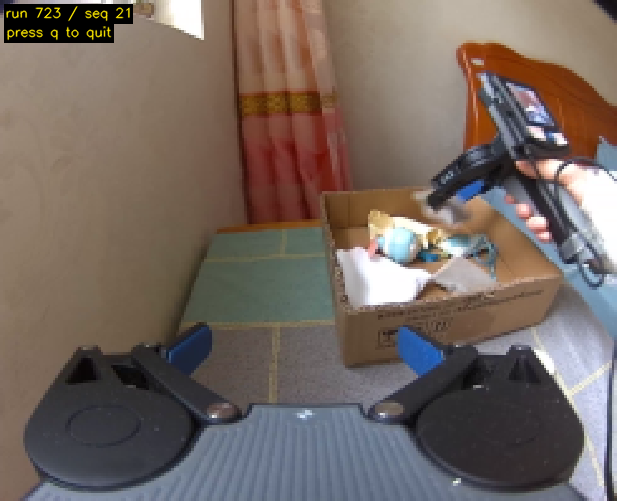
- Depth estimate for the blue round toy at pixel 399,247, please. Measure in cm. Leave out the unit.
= 33
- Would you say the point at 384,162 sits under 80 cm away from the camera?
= no
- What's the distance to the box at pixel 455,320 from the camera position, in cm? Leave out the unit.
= 23
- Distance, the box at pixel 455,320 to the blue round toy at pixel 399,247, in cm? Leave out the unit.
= 13
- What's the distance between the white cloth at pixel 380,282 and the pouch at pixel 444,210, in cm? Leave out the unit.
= 12
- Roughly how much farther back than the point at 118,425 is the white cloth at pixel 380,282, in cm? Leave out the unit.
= 27
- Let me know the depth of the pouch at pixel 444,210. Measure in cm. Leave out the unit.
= 31
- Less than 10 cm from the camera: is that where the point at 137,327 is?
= no
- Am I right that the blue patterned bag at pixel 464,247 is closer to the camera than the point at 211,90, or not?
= yes
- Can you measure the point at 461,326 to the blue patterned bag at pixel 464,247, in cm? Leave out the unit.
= 16
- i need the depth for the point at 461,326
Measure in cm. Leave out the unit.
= 23
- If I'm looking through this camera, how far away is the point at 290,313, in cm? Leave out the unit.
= 32
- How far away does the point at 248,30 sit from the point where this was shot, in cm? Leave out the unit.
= 60
